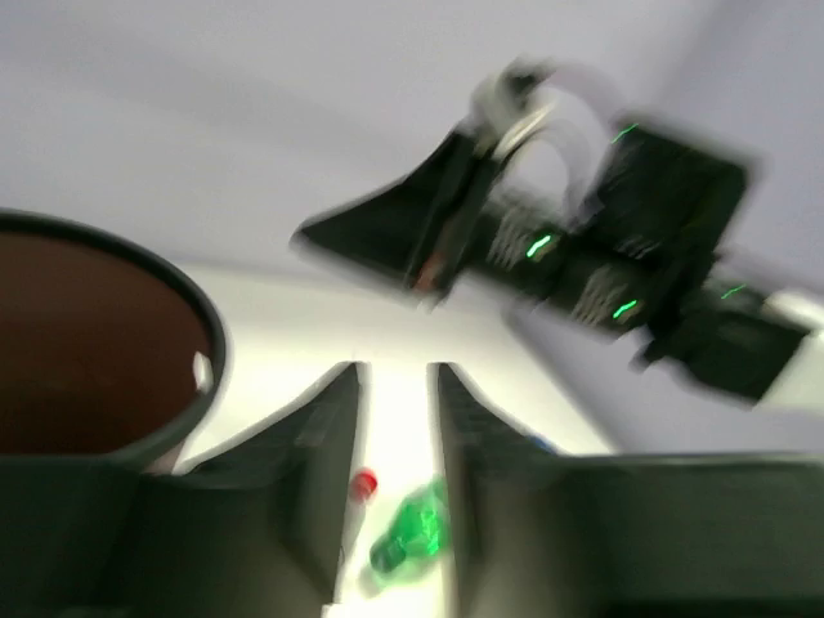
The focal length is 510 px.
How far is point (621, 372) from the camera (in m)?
0.954
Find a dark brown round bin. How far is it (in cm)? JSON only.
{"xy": [107, 328], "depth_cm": 32.4}
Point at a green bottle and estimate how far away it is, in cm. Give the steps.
Pixel: (416, 537)
Endpoints: (397, 513), (434, 556)
Size in pixels = √((434 - 397)² + (556 - 513)²) = 57 px
Actual size ≈ 5.4 cm
Depth = focal length · actual size / size in pixels = 510 · 5.4 / 57 = 48.3 cm
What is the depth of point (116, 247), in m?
0.312
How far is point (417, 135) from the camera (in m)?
0.791
